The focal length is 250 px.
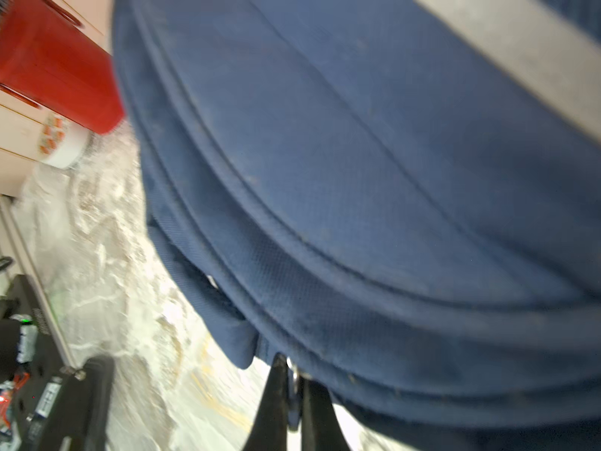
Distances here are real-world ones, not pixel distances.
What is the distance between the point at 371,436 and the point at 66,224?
395mm

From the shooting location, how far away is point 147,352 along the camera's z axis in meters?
0.212

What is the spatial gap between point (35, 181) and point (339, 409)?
526mm

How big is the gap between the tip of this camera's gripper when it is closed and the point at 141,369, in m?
0.185

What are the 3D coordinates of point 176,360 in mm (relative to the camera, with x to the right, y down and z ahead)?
(-97, 100, 197)

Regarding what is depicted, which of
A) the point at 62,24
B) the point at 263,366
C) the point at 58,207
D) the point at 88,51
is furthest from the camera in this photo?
the point at 58,207

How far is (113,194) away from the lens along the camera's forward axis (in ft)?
0.931

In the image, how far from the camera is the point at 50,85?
259mm

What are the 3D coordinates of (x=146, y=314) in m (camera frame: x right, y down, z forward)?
(-0.138, 0.074, 0.222)

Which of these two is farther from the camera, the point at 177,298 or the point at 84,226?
the point at 84,226

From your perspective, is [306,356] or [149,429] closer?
[306,356]

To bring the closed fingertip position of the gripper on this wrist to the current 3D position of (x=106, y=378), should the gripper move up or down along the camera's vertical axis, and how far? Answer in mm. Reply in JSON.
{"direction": "down", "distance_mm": 78}

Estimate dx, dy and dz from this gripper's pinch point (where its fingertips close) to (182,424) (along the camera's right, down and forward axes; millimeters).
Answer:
(-81, 87, 88)

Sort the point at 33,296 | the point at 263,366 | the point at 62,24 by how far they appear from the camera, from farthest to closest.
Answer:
the point at 33,296
the point at 62,24
the point at 263,366

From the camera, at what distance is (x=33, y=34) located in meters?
0.235

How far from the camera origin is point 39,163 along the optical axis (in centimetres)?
39.1

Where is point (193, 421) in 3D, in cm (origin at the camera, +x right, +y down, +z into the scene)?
(-7.7, 13.1, 18.0)

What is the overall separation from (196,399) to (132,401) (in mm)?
71

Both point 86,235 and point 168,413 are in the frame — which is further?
point 86,235

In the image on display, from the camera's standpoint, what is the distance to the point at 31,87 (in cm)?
25.2

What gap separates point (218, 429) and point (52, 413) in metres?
0.134

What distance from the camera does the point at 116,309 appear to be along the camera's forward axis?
0.786 feet

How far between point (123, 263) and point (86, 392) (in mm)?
105

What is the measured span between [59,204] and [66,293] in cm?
13.0

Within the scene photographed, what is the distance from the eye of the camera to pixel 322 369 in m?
0.082

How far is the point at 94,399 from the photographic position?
212mm
